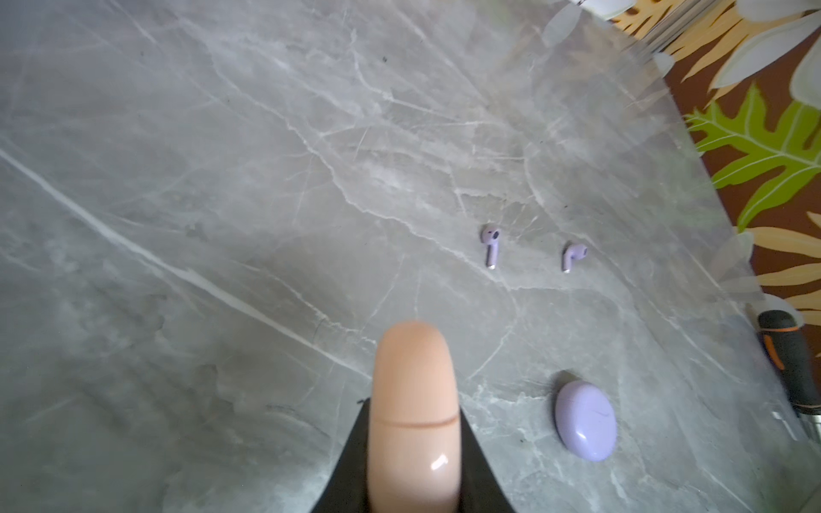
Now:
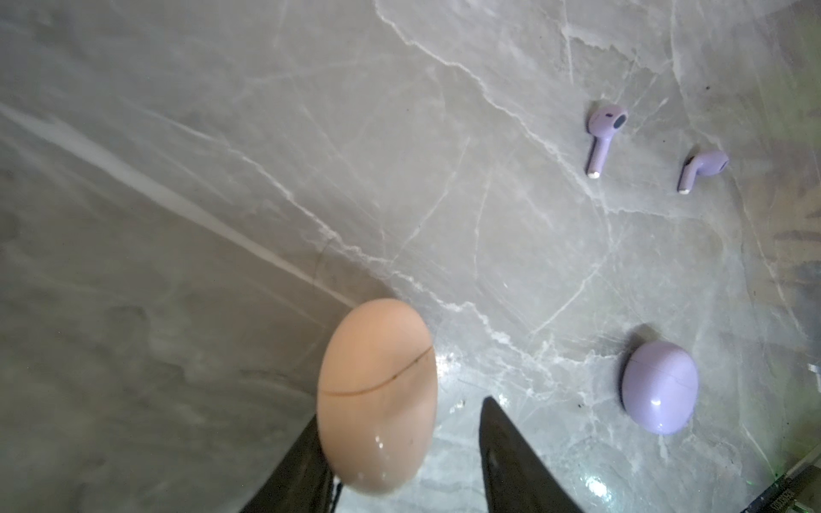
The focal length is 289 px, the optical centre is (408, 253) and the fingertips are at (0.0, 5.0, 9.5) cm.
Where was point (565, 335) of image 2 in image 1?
[496, 380]
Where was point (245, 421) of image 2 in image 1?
[267, 443]
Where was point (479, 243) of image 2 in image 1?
[418, 316]
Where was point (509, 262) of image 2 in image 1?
[442, 327]
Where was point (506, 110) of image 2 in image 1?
[425, 237]
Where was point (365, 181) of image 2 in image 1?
[342, 284]
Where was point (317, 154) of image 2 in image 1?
[315, 272]
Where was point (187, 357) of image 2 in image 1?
[236, 396]
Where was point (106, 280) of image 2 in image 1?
[199, 349]
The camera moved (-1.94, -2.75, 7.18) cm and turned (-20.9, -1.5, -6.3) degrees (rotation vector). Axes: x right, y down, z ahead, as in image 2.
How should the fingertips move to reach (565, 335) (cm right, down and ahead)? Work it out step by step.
In image 1: (496, 380)
Lens distortion: small
Corrected for the turn = (496, 380) rotated by (20.9, 1.5, 6.3) degrees = (488, 276)
Shift in x = 488 - 565 = -77 px
Pixels from centre = 488 - 408 = 80 px
Depth = (focal length · move right - pixels from centre · move ahead) / shift = (289 · (-1.94) - 80 · 7.18) / (-77) = (-560.66 - 574.4) / (-77) = -1135.06 / (-77) = 14.7 cm
Right of the camera ≈ 8.0 cm
Down from the camera ≈ 3.9 cm
From the fingertips = (right, down, depth) - fingertips = (8.0, 3.9, 14.7) - (0.0, 5.0, 9.5) = (8.0, -1.1, 5.2) cm
Would closing now pinch that exact spot? no
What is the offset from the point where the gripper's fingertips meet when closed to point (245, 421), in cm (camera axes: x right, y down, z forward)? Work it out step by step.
In image 1: (267, 443)
Lens distortion: small
Corrected for the turn = (267, 443) rotated by (20.9, 1.5, 6.3) degrees = (283, 303)
Shift in y = 303 - 421 = -118 px
Pixels from centre = 303 - 253 = 50 px
Depth = (focal length · move down - pixels from centre · move ahead) / shift = (289 · (-2.75) - 50 · 7.18) / (-118) = (-794.75 - 359) / (-118) = -1153.75 / (-118) = 9.8 cm
Right of the camera ≈ -5.5 cm
Down from the camera ≈ 5.3 cm
From the fingertips = (right, down, depth) - fingertips = (-5.5, 5.3, 9.8) - (0.0, 5.0, 9.5) = (-5.5, 0.3, 0.3) cm
Would closing now pinch that exact spot? no
